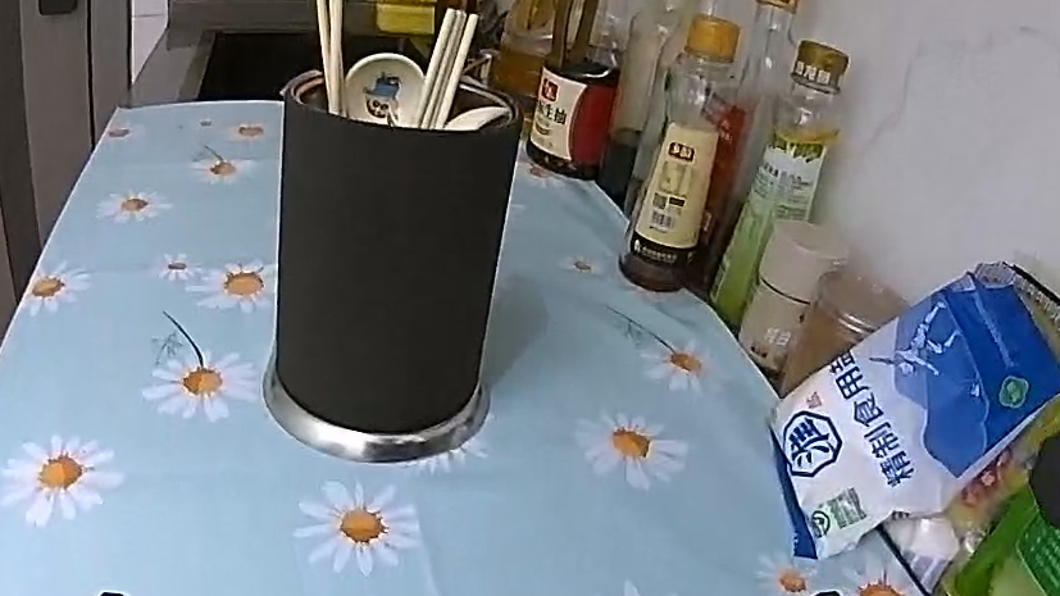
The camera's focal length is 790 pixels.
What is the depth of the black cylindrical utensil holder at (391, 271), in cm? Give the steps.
Actual span ~ 10.0 cm
Edge pixels: (278, 263), (495, 275)
Span in the image = sqrt((495 - 278)**2 + (275 - 263)**2) = 217 px
Depth = focal length * actual span / span in the image = 790 * 10.0 / 217 = 36.4 cm
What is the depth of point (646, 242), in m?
0.554
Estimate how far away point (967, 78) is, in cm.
37.4
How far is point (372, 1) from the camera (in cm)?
119.3
